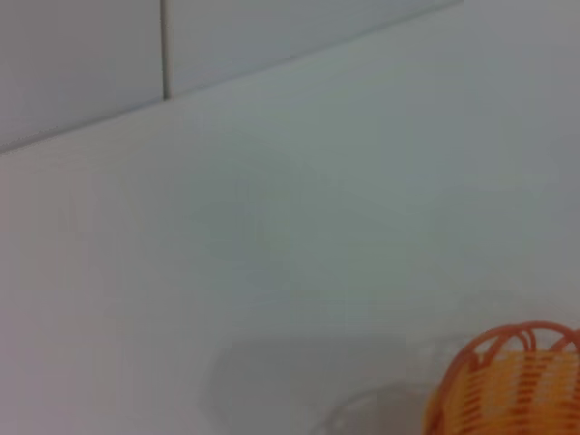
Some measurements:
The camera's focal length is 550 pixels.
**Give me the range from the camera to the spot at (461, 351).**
About 282mm.

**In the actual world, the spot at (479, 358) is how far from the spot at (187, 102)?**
About 248mm.

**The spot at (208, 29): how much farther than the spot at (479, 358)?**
About 85mm.

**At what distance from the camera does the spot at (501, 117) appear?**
About 419mm.

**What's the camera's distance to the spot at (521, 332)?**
About 294mm.

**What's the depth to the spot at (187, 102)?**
About 385mm.

